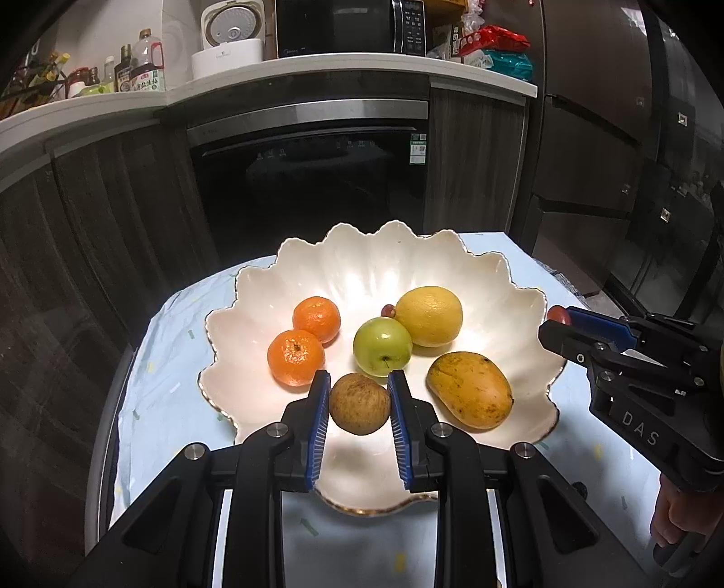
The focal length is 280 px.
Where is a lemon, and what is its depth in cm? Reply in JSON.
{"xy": [431, 313], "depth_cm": 22.3}
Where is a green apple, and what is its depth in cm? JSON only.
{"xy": [383, 343], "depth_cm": 20.8}
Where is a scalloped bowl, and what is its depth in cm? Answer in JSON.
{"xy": [363, 272], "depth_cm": 31.4}
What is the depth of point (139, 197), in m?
0.369
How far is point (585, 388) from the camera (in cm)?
20.4
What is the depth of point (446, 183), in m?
0.693
